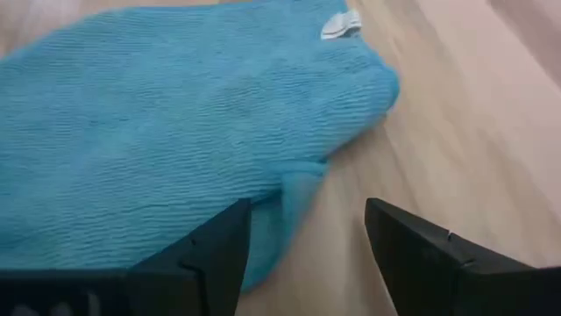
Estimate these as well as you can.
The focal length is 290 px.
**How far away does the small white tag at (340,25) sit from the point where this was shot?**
162 mm

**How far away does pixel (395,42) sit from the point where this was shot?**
175 mm

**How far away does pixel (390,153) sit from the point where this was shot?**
137 mm

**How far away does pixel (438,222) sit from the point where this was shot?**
120 mm

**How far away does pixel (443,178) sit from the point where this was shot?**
129 mm

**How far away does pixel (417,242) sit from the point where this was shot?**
73 mm

